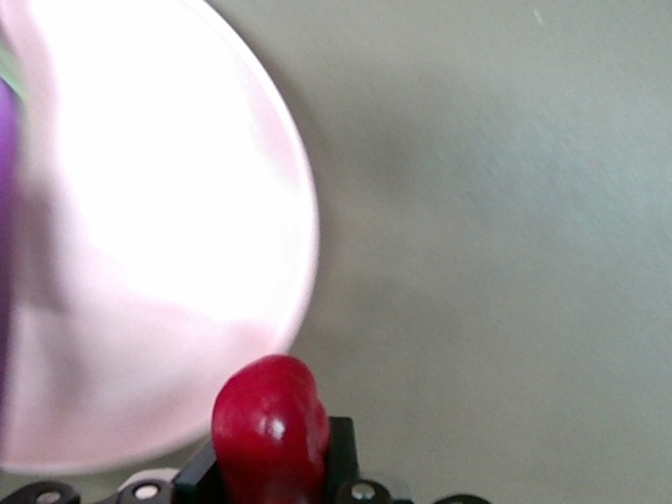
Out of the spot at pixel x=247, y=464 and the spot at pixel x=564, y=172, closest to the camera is the spot at pixel x=247, y=464.
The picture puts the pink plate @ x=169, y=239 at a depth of 21.9 cm.
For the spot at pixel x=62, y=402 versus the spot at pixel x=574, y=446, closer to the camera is the spot at pixel x=62, y=402.
